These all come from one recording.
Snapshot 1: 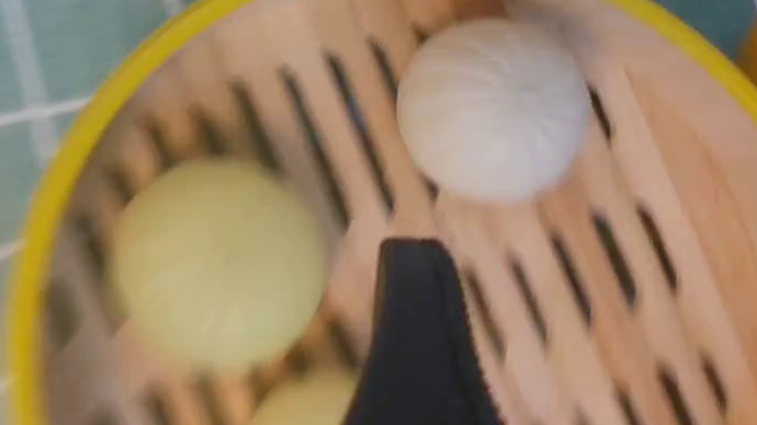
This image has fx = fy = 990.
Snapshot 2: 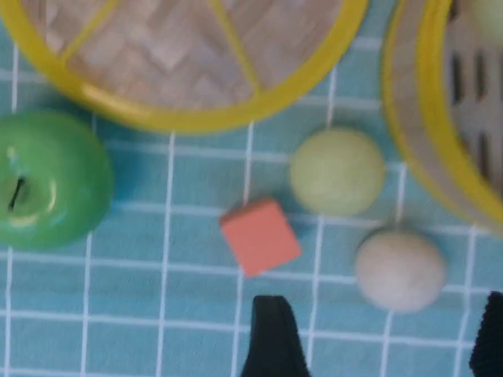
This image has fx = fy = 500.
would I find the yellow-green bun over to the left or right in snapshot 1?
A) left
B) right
A) left
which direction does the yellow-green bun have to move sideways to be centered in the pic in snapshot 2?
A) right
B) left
B) left
